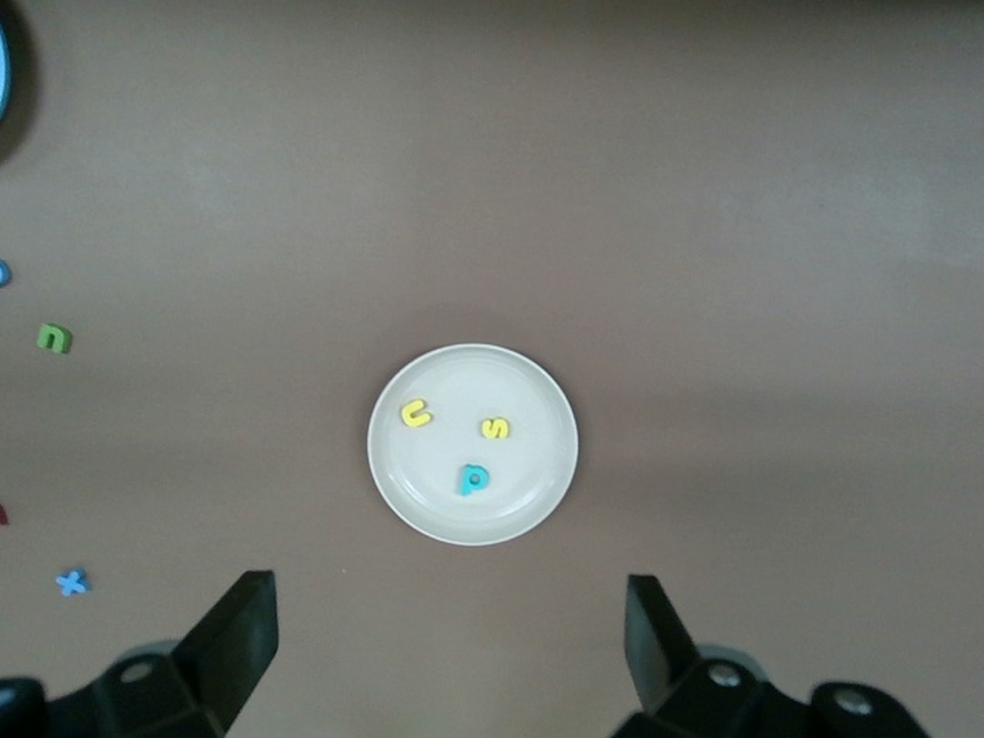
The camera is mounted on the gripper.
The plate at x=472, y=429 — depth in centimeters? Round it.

around 58 cm

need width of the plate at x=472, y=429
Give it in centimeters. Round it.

around 20 cm

